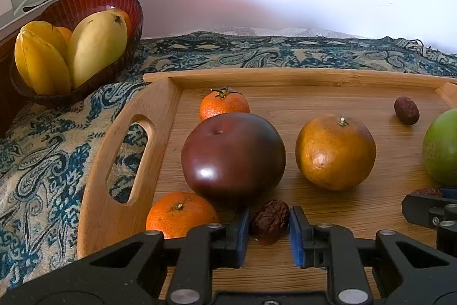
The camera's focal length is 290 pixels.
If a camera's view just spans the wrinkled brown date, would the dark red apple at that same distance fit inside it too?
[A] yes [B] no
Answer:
B
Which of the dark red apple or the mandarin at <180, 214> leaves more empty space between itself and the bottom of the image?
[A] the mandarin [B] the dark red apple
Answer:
B
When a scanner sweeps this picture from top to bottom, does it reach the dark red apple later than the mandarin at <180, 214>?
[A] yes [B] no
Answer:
B
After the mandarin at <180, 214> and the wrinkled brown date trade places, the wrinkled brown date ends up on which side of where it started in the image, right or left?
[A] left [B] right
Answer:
A
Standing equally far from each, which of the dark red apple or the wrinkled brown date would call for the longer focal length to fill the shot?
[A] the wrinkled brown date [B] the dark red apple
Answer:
A
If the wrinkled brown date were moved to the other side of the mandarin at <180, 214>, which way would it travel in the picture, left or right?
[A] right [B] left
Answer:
B
